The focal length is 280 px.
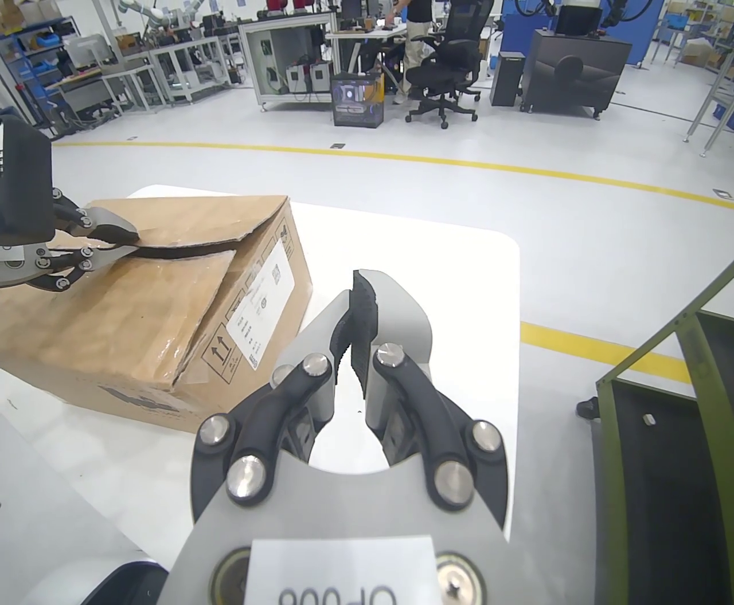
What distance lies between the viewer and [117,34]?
3.721 meters

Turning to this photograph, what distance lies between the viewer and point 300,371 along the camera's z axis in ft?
0.276

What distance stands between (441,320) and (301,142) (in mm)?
2630

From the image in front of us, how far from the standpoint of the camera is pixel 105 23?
359.6 cm

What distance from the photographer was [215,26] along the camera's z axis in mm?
4117

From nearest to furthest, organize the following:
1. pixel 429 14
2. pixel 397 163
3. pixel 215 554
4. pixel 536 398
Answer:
1. pixel 215 554
2. pixel 536 398
3. pixel 397 163
4. pixel 429 14

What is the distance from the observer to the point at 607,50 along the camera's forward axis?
2153mm

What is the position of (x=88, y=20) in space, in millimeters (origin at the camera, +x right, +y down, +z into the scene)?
(-4065, -4277, 3690)

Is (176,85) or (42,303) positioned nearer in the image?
(42,303)

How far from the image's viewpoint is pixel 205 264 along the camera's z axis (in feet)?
0.832

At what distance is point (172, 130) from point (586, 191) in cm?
413.5

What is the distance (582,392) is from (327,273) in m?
0.995

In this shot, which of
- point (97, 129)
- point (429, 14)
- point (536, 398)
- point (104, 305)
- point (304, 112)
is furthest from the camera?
point (97, 129)

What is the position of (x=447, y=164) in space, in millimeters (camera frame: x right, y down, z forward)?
(717, -984, 2031)

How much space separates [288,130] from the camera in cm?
278.0

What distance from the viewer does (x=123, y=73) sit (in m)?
3.589

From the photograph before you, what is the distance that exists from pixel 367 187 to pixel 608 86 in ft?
8.918

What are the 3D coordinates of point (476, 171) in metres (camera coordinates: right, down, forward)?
(0.895, -0.885, 1.927)

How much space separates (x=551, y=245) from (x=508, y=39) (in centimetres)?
341.2

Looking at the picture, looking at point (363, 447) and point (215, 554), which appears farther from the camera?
point (363, 447)

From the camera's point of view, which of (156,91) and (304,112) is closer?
(304,112)

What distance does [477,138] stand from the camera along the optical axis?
232.3 centimetres
